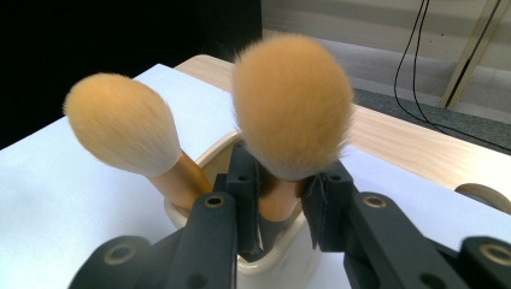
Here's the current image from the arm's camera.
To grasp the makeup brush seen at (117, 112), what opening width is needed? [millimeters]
37 millimeters
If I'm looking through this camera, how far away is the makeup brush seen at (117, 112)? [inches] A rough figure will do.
4 inches
